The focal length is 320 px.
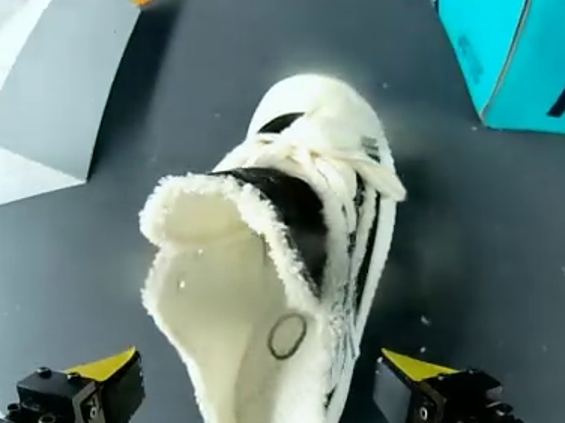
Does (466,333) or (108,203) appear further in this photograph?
(108,203)

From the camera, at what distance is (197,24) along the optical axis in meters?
0.32

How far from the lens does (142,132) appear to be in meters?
0.30

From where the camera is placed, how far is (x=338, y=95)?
172mm

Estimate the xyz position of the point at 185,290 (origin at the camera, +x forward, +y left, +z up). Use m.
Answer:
(0.138, 0.045, -0.036)

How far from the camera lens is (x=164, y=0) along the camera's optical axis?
0.37 meters

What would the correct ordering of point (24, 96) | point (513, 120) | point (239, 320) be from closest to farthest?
1. point (239, 320)
2. point (513, 120)
3. point (24, 96)

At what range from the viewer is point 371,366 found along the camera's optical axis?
0.18m

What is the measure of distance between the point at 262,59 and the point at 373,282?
0.22 metres

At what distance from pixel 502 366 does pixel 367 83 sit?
0.23 metres

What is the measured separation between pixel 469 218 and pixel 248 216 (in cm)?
16.5

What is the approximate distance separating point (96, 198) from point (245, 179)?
0.882ft

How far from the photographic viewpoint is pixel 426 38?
0.23 m

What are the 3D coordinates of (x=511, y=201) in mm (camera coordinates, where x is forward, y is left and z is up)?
(181, -161, 12)

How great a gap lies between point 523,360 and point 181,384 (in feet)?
0.85

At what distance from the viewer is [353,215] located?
5.46 inches

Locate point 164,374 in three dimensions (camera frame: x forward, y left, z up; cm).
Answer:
(22.3, 9.7, -13.3)

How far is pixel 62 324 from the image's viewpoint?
0.898ft

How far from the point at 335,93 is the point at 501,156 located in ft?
0.43

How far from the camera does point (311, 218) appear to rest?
0.12 metres

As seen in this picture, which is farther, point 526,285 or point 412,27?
point 412,27

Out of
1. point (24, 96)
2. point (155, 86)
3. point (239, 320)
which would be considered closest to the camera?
point (239, 320)

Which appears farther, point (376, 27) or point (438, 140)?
point (376, 27)
